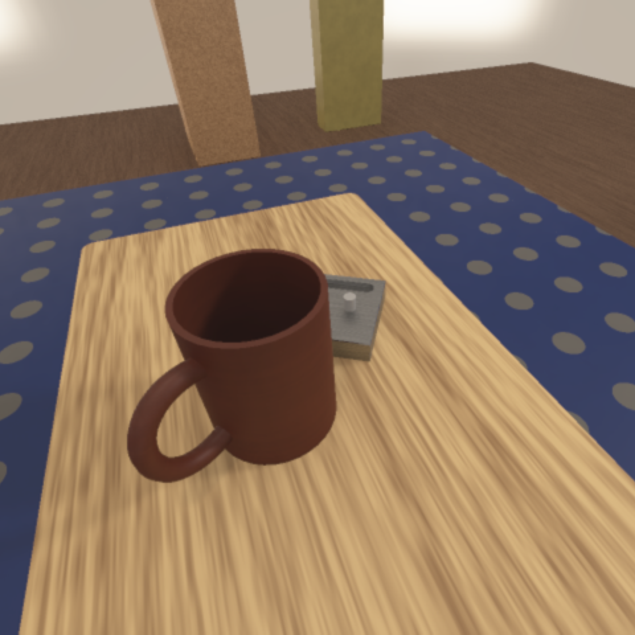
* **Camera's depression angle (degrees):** 41
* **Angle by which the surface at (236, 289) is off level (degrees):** 90
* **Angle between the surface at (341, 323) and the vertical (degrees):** 90
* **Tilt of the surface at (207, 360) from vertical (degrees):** 1
